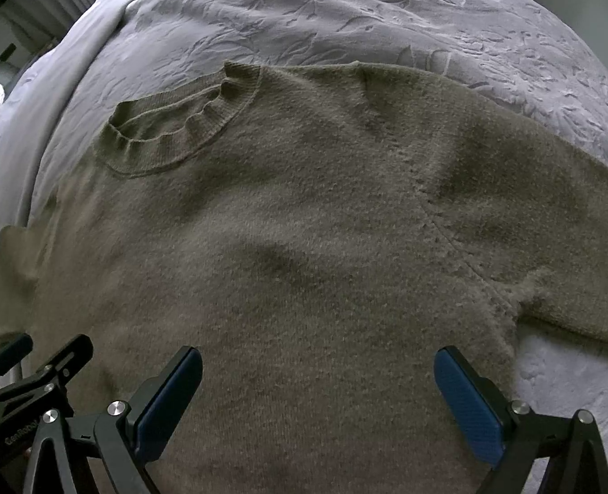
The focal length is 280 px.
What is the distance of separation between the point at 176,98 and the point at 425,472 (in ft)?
1.033

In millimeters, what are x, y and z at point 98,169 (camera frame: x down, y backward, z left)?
(-75, -193, 187)

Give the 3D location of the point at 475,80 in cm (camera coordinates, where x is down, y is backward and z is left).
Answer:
(-12.8, -14.7, -12.2)

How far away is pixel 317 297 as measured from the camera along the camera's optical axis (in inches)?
5.27

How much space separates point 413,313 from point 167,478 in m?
0.181

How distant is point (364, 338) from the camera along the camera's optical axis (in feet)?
0.411

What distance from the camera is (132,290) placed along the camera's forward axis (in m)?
0.151

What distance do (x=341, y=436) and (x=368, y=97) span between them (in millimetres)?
204

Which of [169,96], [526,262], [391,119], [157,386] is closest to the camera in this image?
[157,386]

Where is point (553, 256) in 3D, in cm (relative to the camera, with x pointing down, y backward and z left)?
(0.1, -11.1, -14.3)

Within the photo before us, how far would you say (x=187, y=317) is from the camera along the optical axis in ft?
0.458

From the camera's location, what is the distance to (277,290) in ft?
0.451

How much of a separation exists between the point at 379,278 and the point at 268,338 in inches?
2.47

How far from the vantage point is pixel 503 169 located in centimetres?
12.9

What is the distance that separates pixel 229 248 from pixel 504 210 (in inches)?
6.20

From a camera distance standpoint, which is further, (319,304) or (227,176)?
(227,176)

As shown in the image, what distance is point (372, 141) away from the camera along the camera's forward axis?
0.512 ft

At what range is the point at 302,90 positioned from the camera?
171 mm

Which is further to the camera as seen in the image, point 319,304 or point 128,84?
point 128,84

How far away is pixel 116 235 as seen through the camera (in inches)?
6.53

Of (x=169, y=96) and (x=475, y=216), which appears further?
(x=169, y=96)

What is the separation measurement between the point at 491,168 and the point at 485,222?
0.035 meters

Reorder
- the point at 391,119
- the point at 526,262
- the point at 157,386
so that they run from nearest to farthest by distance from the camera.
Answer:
the point at 157,386, the point at 526,262, the point at 391,119
